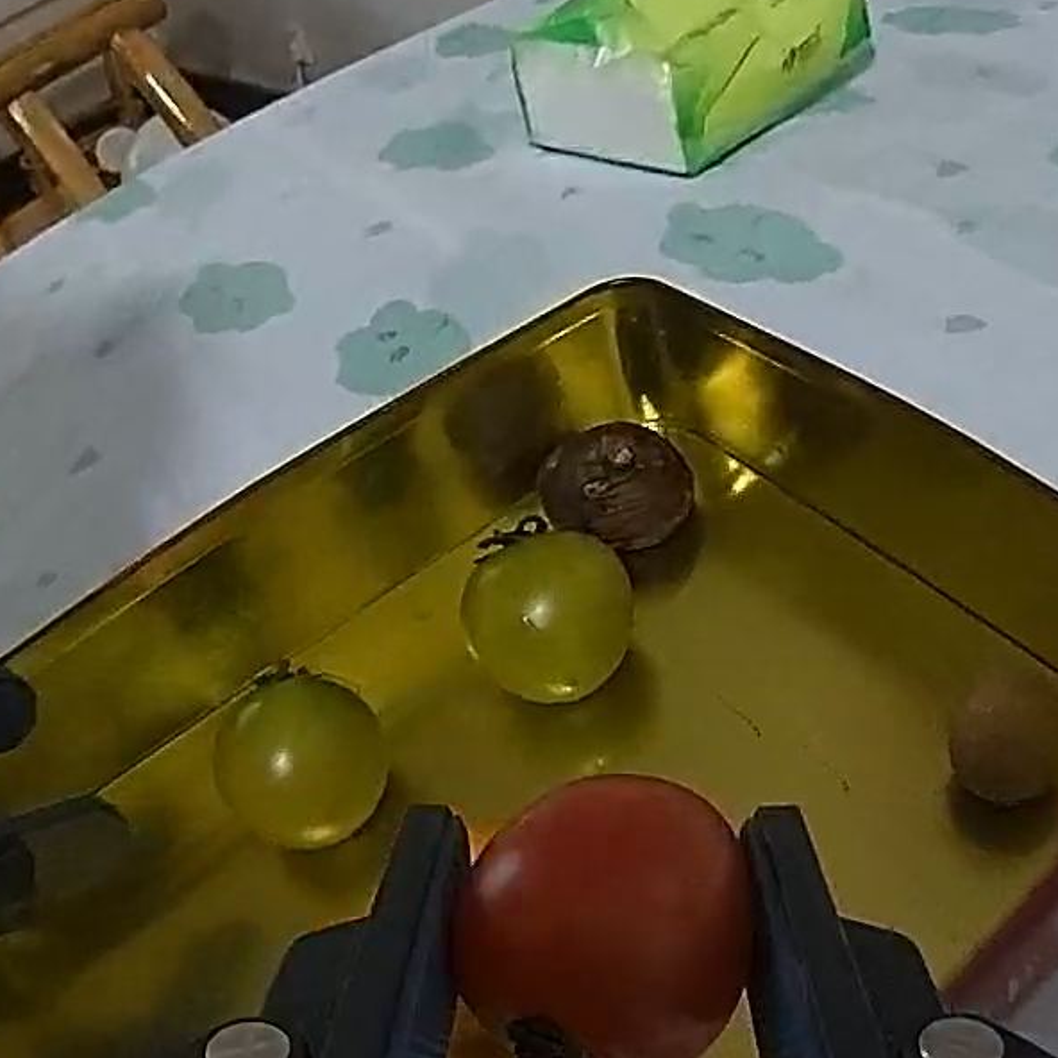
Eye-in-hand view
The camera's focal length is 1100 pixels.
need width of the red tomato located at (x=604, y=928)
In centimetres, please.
3.1 centimetres
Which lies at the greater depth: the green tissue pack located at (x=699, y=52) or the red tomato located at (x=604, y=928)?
the green tissue pack
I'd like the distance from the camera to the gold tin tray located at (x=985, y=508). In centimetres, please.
20.4 centimetres
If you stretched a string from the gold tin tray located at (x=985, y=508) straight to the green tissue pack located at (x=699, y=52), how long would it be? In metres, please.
0.254 metres
